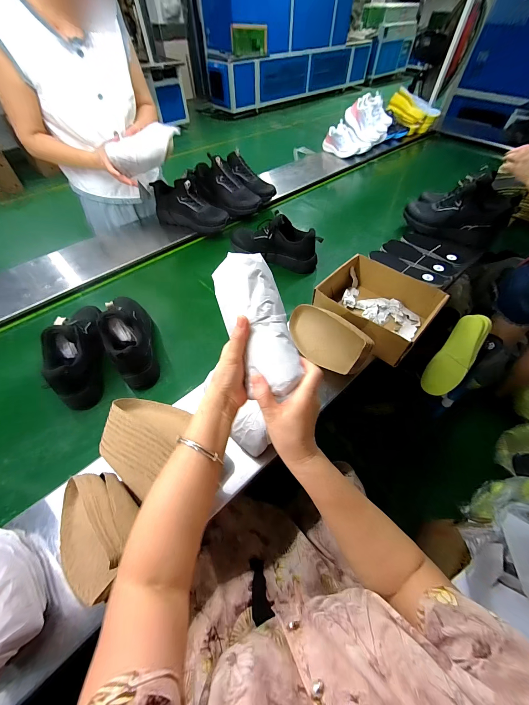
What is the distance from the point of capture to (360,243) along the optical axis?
3.322ft

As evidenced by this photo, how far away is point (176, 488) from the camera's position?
0.290 m

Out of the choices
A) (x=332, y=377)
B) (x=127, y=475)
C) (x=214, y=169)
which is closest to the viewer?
(x=127, y=475)

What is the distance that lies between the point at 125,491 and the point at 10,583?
0.173 metres

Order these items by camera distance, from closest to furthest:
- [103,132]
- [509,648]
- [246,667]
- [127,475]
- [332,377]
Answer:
[509,648], [246,667], [127,475], [332,377], [103,132]

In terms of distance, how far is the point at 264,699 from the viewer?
0.217m

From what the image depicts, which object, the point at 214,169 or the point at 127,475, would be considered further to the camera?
the point at 214,169

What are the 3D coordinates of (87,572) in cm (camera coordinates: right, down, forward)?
(-27.0, 33.6, 39.3)

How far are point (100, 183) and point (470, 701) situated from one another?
1273mm

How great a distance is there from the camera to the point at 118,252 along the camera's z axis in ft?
3.408

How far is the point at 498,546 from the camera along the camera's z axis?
64.8cm

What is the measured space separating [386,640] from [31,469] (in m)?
0.659

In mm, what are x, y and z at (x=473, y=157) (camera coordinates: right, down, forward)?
(1367, -1271, 1682)

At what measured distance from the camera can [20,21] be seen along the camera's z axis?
2.054 feet

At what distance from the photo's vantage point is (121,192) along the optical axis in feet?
3.029

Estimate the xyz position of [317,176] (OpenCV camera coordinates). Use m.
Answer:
(0.261, -0.870, 1.277)

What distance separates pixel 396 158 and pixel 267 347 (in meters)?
1.849

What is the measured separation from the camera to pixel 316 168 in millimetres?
1371

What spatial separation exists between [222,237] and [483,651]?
1.074 metres

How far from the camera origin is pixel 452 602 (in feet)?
0.827

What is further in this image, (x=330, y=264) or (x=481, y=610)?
(x=330, y=264)

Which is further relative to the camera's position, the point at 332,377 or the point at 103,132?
the point at 103,132

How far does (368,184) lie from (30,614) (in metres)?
2.013
